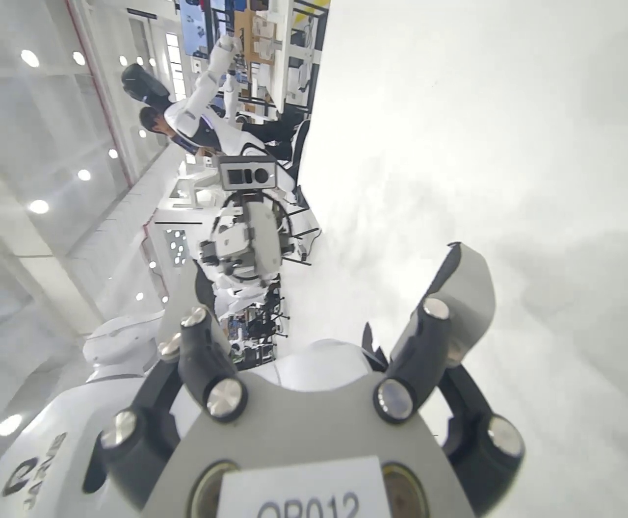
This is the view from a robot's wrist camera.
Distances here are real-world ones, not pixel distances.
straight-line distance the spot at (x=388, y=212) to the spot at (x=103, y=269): 5.72 m
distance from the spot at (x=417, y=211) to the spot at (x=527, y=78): 0.11 m
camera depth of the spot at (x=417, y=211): 0.22 m
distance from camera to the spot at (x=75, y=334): 3.97 m
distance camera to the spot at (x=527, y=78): 0.14 m
